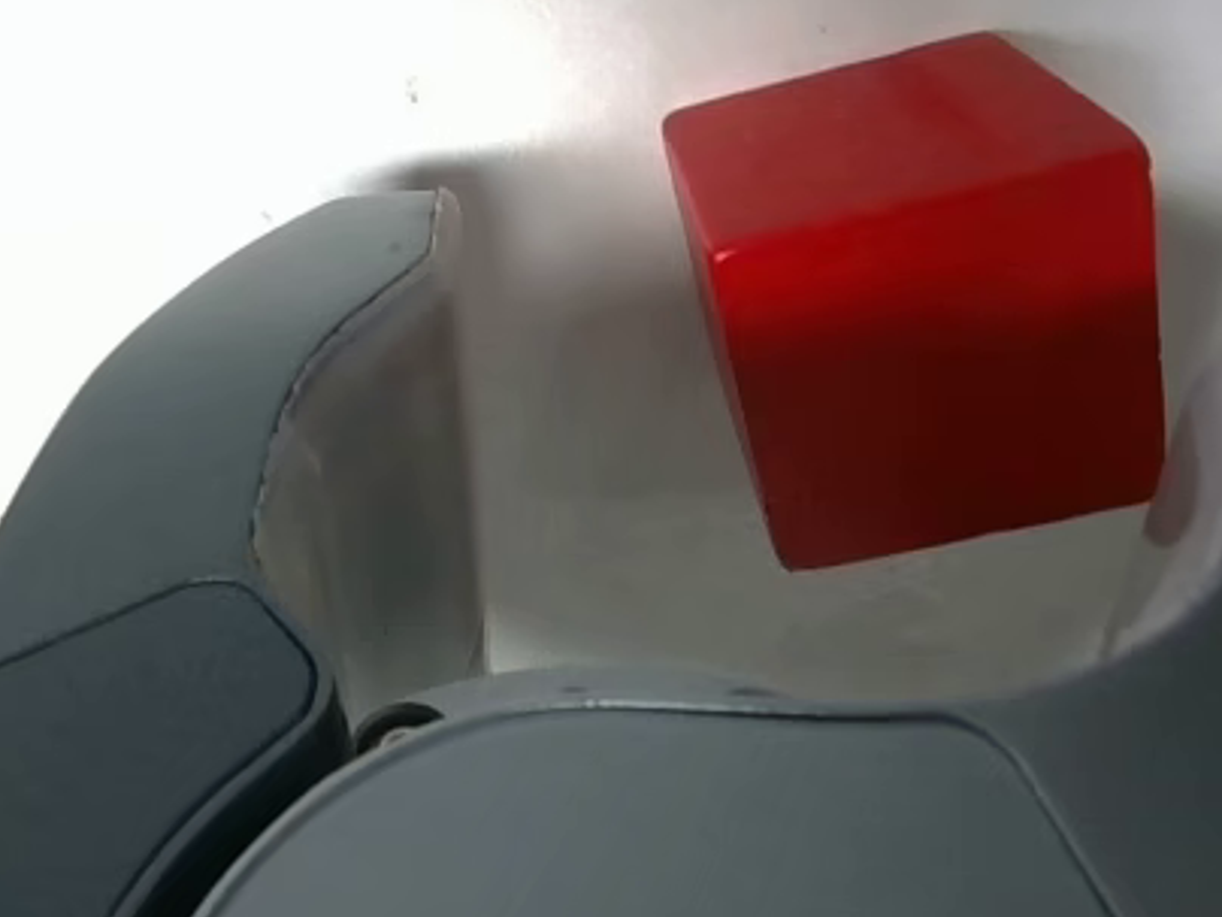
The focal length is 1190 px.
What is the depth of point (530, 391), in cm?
16.4
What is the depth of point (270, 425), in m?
0.091
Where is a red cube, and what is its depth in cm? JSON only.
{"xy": [921, 222], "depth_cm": 10.7}
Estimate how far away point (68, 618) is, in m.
0.077
